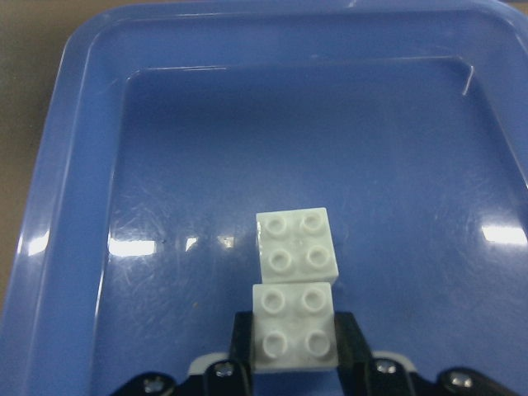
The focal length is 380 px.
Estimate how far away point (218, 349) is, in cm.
16.2
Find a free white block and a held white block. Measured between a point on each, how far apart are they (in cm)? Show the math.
Free white block: pixel (297, 250), depth ≈ 16.1 cm
Held white block: pixel (294, 317), depth ≈ 14.6 cm
Gap across the image ≈ 2.4 cm
Depth gap = 16.1 − 14.6 = 1.5 cm
Distance = √(gap across the image² + depth gap²) = √(2.4² + 1.5²) = 2.8 cm
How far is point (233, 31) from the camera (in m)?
0.23
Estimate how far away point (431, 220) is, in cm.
19.1
